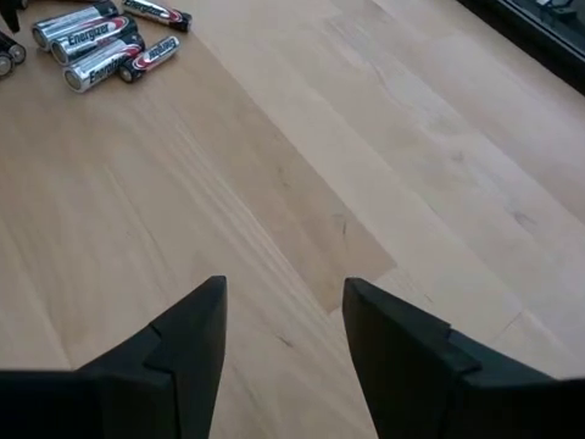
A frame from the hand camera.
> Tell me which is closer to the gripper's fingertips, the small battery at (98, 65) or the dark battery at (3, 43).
the small battery
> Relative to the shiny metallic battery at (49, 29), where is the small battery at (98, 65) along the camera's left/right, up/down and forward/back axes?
right: 0.028 metres, down: 0.020 metres and back: 0.004 metres
